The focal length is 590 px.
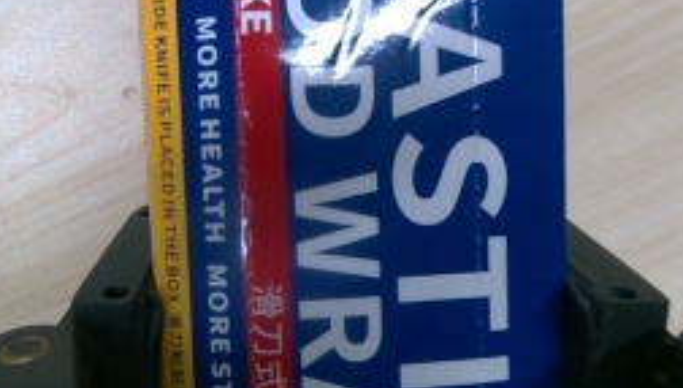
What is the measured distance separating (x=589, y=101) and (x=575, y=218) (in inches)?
1.39

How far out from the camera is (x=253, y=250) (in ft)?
0.248

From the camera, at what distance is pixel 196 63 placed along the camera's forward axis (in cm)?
7.4

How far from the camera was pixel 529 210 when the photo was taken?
0.082 meters

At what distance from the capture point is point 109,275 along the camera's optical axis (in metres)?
0.076

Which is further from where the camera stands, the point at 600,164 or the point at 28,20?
the point at 600,164

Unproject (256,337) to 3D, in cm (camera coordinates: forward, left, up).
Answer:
(7.6, 1.1, -1.9)

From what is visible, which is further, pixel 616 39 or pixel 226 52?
pixel 616 39

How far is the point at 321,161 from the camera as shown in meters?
0.076

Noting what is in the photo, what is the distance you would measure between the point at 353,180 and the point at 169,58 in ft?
0.093

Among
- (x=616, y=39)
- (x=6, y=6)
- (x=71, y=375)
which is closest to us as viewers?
(x=71, y=375)

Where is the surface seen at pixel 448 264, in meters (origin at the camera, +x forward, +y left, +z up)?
(0.080, -0.014, -0.009)

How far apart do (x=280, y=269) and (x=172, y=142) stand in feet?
0.071

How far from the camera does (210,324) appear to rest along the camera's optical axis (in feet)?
0.247

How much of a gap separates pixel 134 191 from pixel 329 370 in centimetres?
9.0

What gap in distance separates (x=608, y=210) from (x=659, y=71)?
45 mm

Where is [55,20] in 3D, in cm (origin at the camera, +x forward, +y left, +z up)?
(13.7, 7.0, 4.2)

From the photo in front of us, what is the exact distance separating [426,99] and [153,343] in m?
0.047

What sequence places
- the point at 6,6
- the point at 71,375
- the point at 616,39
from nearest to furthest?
1. the point at 71,375
2. the point at 6,6
3. the point at 616,39

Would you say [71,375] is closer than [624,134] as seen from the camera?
Yes

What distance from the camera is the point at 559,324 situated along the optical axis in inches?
3.27

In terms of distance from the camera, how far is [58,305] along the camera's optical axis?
14.4cm

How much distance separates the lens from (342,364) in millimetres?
78
